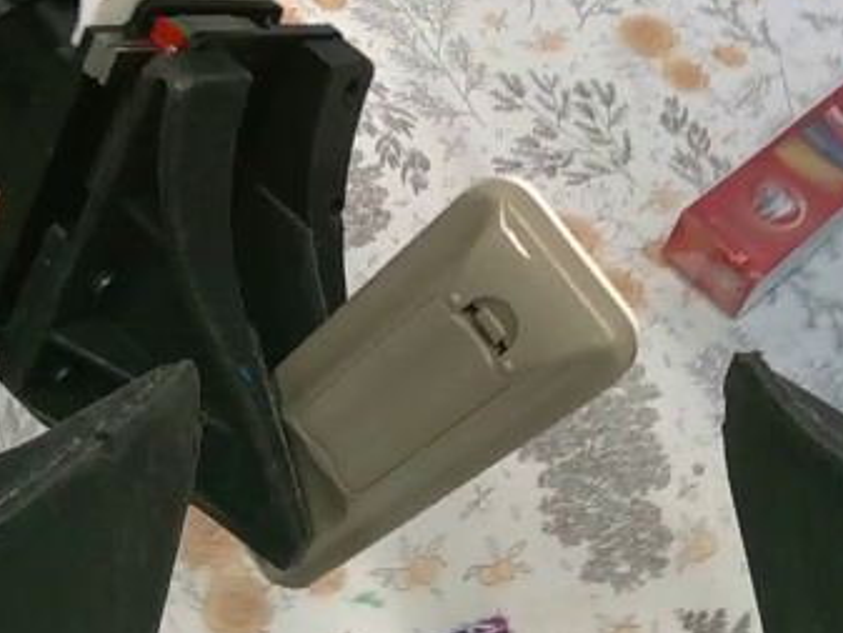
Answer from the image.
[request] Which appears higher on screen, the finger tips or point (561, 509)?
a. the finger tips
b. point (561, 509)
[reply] a
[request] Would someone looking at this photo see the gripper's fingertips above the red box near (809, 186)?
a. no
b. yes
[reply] a
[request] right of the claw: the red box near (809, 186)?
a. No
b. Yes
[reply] b
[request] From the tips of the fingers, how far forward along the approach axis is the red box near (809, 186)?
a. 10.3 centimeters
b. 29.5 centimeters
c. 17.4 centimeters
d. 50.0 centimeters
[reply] b
